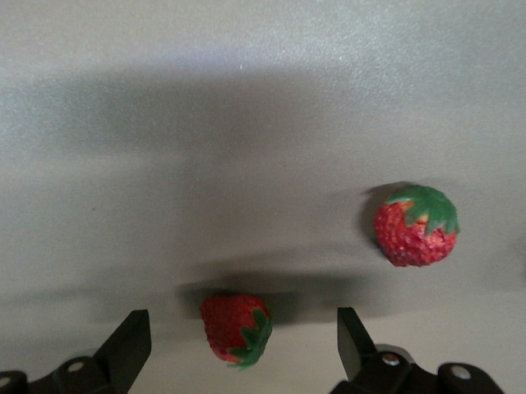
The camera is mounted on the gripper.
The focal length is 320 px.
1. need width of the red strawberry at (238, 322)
Close to 0.031 metres.
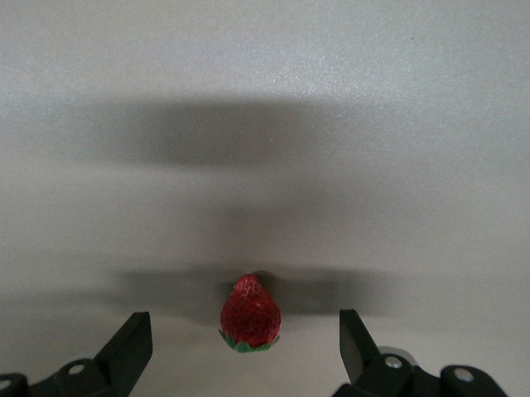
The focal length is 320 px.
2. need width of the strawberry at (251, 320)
Close to 0.031 metres.
